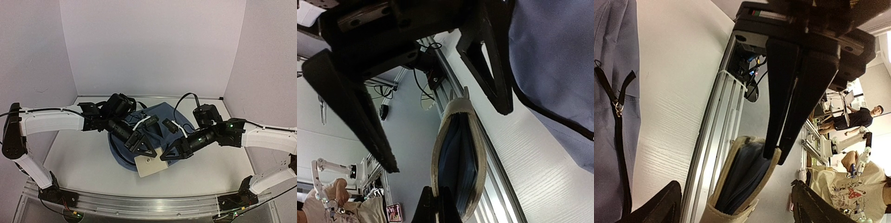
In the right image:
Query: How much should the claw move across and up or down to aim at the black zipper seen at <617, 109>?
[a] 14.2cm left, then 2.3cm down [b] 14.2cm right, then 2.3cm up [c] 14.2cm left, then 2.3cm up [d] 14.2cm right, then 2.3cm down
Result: [c] 14.2cm left, then 2.3cm up
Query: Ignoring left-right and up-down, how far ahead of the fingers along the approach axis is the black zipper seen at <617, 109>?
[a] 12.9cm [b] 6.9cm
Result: [b] 6.9cm
